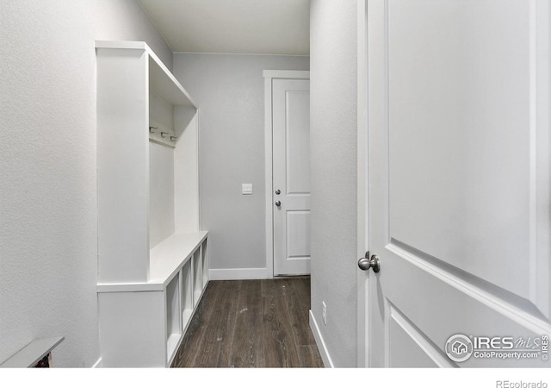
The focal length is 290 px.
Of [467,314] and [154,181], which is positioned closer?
[467,314]

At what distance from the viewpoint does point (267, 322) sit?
2.24 metres

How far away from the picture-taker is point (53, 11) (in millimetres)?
1260

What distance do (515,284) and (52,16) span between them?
1.79 m

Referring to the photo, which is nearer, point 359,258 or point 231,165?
point 359,258

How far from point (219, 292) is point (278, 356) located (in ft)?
4.13

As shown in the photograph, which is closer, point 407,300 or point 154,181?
point 407,300

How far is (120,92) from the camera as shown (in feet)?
5.26

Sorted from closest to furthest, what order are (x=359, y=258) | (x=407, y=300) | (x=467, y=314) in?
(x=467, y=314) < (x=407, y=300) < (x=359, y=258)

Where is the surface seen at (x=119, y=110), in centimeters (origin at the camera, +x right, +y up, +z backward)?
(-86, 46, -160)

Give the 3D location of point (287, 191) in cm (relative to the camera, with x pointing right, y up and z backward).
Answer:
(14, 2, -328)

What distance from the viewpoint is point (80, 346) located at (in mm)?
1435

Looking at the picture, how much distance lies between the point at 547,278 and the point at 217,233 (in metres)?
3.05

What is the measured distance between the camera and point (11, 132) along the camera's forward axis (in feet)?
3.34

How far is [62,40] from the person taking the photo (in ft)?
4.30

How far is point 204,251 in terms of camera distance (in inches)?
122

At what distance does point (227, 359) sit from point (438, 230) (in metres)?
1.59

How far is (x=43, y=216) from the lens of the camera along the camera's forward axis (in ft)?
3.86

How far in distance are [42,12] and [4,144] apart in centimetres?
61

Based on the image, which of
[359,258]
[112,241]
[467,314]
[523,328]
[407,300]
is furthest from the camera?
[112,241]

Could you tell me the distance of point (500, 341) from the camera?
0.48 metres

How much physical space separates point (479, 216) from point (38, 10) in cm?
165

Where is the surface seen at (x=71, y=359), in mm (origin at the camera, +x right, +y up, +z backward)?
(-954, -769, -1362)
